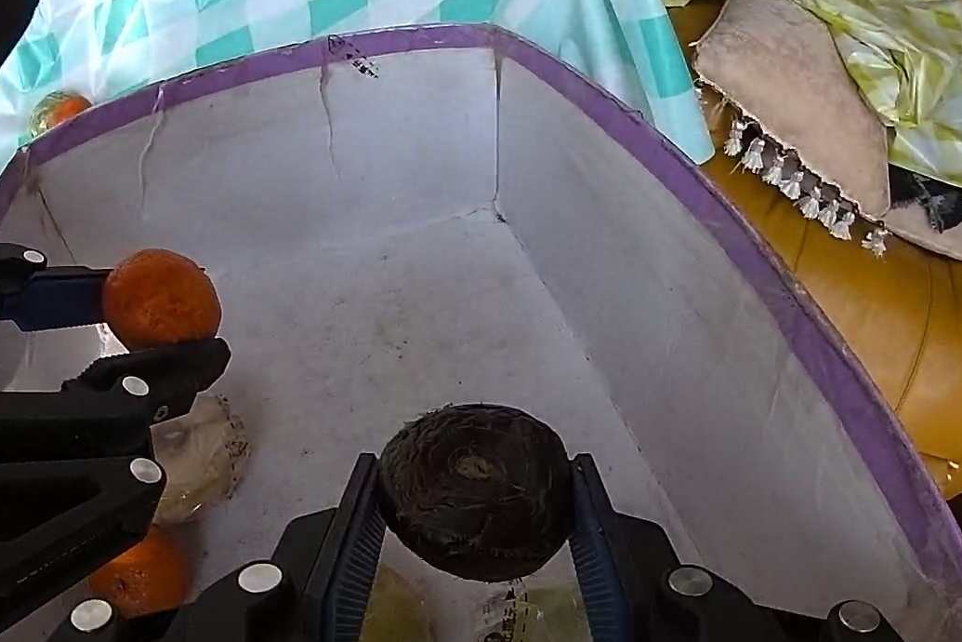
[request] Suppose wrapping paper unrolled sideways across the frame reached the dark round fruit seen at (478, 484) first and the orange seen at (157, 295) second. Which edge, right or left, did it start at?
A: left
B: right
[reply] B
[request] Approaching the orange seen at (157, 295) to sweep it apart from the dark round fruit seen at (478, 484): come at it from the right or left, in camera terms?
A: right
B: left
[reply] A
